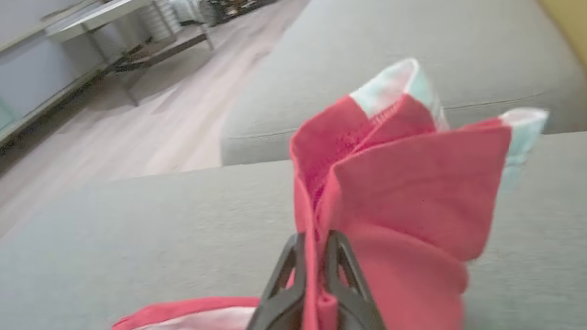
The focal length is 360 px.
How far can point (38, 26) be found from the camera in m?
2.248

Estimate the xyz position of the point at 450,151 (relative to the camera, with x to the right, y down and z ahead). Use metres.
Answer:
(0.053, -0.005, 0.119)

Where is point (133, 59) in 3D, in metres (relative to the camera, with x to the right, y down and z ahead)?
(-1.168, -0.763, 2.801)

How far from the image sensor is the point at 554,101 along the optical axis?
1.403 ft

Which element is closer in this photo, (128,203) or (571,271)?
(571,271)

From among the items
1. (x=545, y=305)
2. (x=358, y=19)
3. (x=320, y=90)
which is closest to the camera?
(x=545, y=305)

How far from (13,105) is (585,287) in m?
2.539

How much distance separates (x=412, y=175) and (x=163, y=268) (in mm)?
265

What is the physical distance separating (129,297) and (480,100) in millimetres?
449

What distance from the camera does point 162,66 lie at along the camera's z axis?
2647mm

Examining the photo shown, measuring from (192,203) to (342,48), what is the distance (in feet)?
1.348

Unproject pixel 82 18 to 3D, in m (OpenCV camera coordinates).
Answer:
(-1.158, -0.799, 2.124)

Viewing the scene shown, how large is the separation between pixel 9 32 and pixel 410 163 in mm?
2934

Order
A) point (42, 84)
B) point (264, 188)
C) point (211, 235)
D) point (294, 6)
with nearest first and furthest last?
point (211, 235), point (264, 188), point (42, 84), point (294, 6)

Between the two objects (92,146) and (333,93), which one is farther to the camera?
(92,146)

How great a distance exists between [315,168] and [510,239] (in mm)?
175

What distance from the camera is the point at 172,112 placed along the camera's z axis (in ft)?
5.969

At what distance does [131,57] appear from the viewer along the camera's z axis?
112.84 inches

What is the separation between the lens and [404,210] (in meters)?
0.121

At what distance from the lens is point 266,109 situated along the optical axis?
1.961 feet

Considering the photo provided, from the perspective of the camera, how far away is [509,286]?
194mm

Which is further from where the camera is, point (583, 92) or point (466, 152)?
point (583, 92)

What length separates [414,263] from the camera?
0.398 feet
